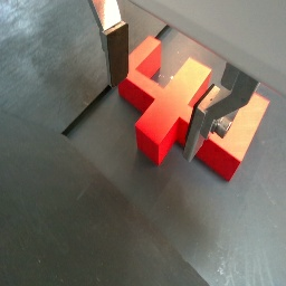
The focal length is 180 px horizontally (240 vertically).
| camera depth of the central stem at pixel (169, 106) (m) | 0.18 |
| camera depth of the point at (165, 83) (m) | 0.24 |
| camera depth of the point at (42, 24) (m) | 0.20 |
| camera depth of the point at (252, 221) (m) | 0.15 |
